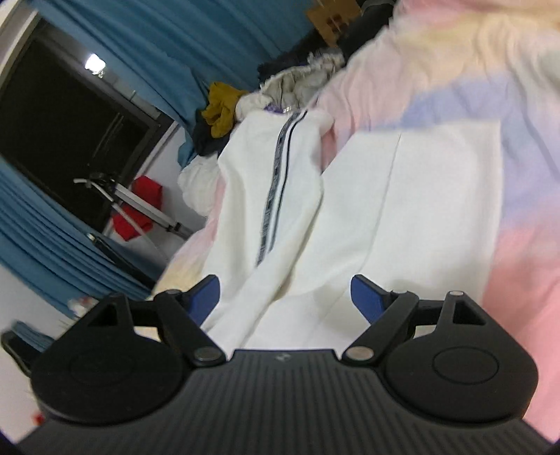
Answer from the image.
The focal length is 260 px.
### Which one is closer to the lens, pixel [380, 110] or pixel [461, 92], in this image?
pixel [461, 92]

### camera to pixel [105, 168] distance pls
1512 mm

### Find the depth of pixel [268, 80].
967 mm

